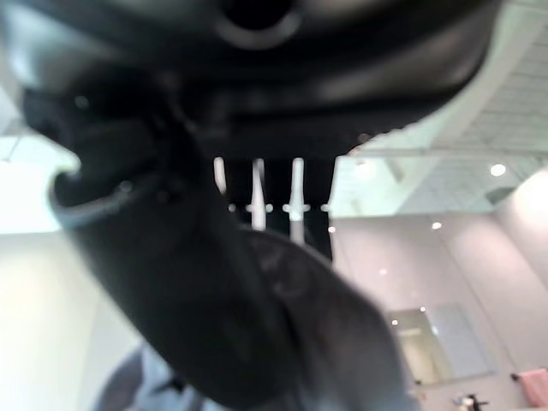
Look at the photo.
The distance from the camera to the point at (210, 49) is two inches.
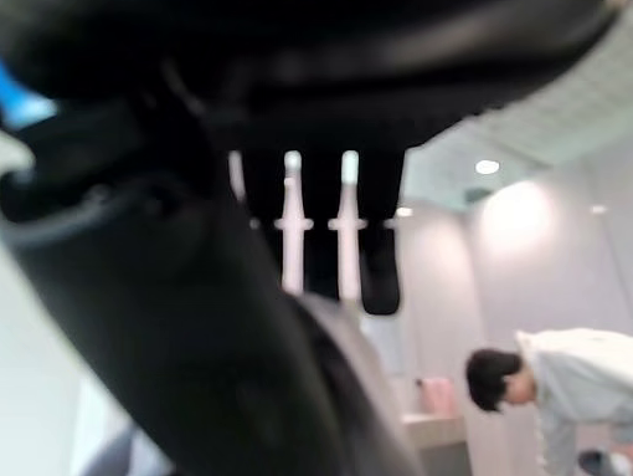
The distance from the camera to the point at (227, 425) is three inches.
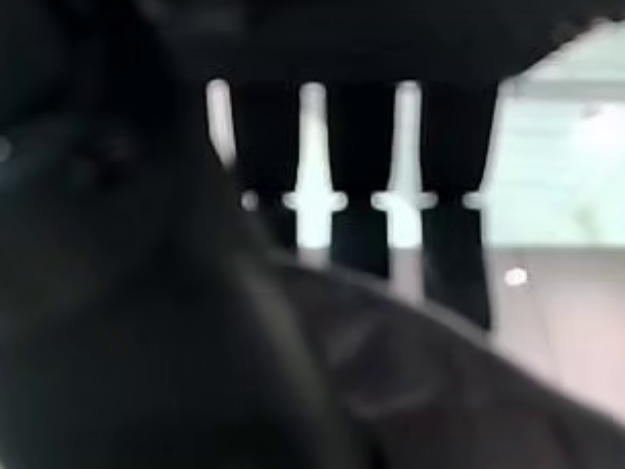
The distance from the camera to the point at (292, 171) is five inches.
